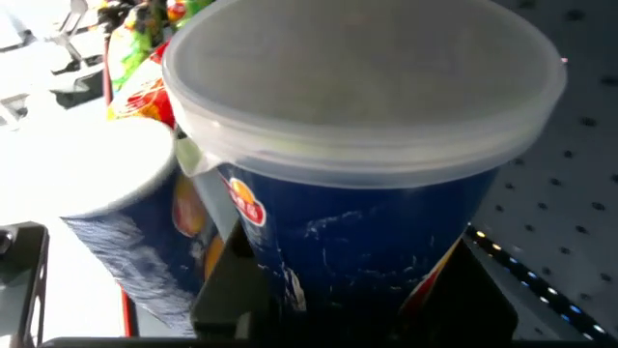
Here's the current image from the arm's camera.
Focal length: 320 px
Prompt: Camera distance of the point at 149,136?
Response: Approximately 7.2 in

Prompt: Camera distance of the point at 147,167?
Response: Approximately 6.6 in

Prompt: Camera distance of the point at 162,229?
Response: Approximately 7.0 in

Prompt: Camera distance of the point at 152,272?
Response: Approximately 7.2 in

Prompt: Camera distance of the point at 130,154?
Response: Approximately 6.9 in

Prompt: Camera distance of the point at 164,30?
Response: Approximately 27.1 in

